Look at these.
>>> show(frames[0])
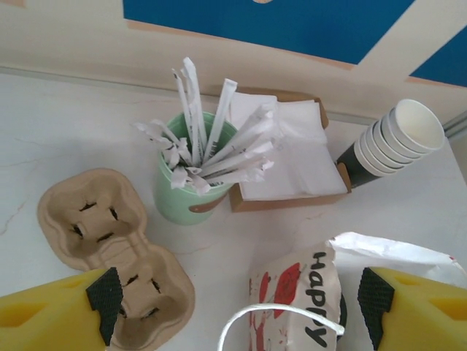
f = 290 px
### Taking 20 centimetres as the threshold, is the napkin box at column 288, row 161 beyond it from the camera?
yes

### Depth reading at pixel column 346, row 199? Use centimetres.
56 centimetres

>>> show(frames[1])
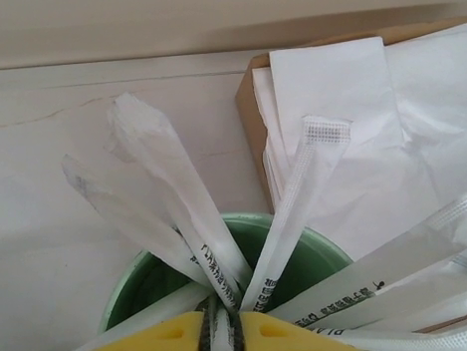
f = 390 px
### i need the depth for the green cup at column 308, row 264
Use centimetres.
17 centimetres

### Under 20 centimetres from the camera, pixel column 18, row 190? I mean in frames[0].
no

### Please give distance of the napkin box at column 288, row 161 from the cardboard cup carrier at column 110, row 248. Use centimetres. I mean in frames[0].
32 centimetres

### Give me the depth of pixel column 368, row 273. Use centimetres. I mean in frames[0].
9 centimetres

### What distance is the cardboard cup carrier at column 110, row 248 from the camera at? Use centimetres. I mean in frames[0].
32 centimetres

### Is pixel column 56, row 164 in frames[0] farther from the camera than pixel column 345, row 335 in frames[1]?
yes

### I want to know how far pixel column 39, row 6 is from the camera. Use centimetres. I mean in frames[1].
26 centimetres

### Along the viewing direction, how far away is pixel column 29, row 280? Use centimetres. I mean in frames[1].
26 centimetres

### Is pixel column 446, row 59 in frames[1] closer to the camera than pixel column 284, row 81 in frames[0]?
yes

